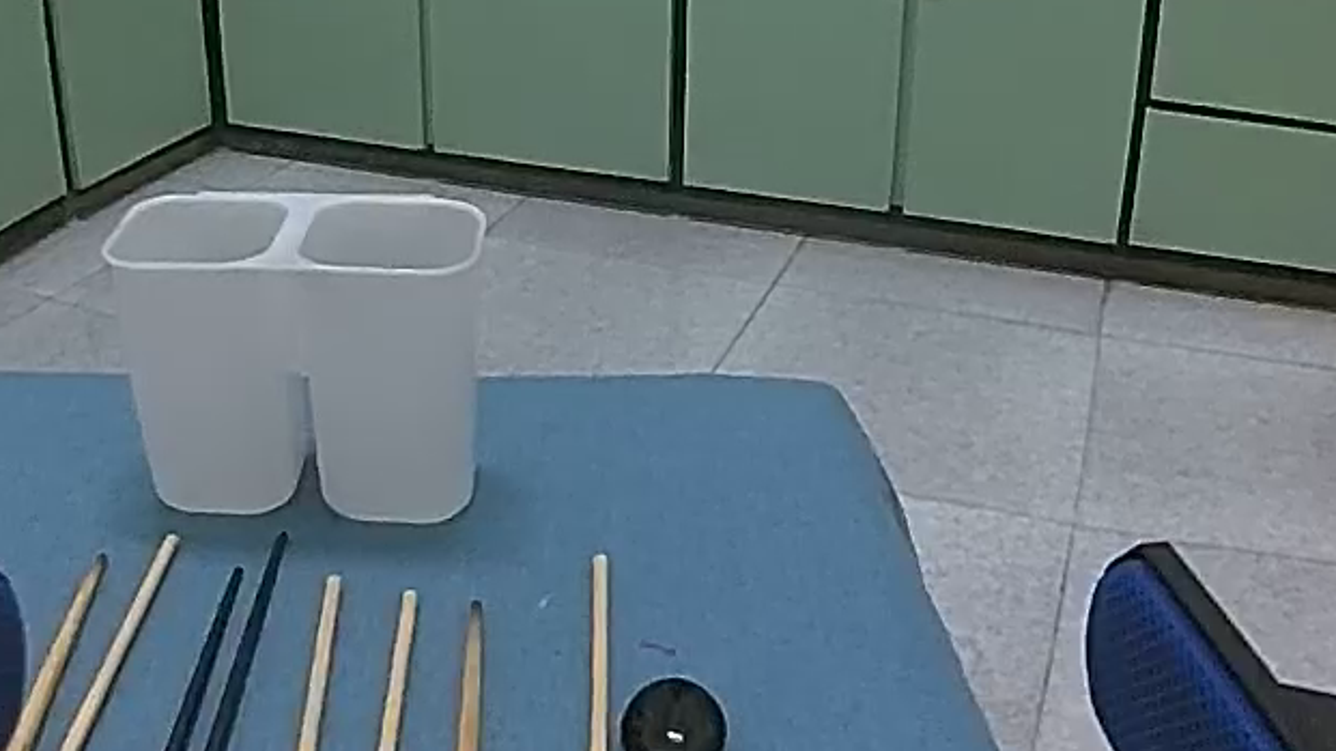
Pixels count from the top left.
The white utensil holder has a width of 14.4 cm.
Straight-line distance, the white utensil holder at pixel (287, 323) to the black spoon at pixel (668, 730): 21.7 cm.
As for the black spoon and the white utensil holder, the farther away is the white utensil holder.
